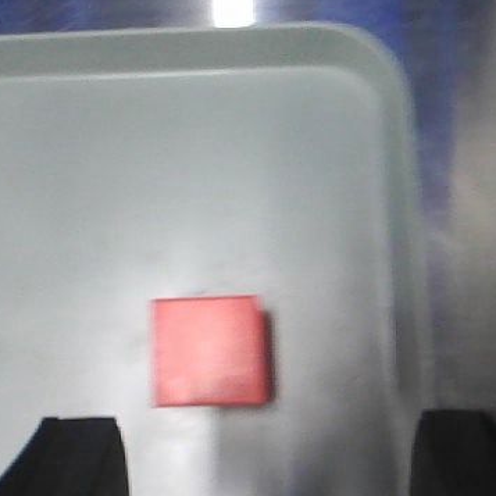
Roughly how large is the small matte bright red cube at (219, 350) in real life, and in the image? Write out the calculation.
Real size ≈ 3.5 cm
Opposite edges: (153, 352), (265, 350)
Size in the image = sqrt((265 - 153)^2 + (352 - 350)^2) = 112 px
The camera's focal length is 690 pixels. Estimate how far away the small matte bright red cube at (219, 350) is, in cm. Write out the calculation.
Depth = focal length * real size / size in the image = 690 * 3.5 / 112 = 21.6 cm
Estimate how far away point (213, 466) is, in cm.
24.6
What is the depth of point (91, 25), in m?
0.270
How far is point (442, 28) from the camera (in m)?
0.259
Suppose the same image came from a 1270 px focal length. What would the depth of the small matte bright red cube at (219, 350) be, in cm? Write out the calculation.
Depth = focal length * real size / size in the image = 1270 * 3.5 / 112 = 39.7 cm
